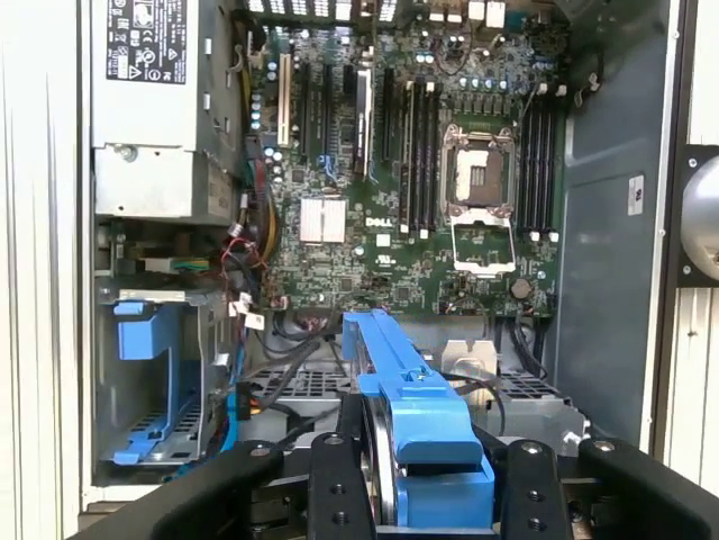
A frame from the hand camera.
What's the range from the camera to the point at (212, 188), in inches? 13.7 in
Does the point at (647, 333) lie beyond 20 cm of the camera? yes
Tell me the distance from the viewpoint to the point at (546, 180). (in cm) 46.3 cm
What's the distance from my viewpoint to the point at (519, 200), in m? 0.462 m
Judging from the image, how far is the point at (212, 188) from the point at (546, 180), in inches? 13.1 in
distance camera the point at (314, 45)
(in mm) 440 mm
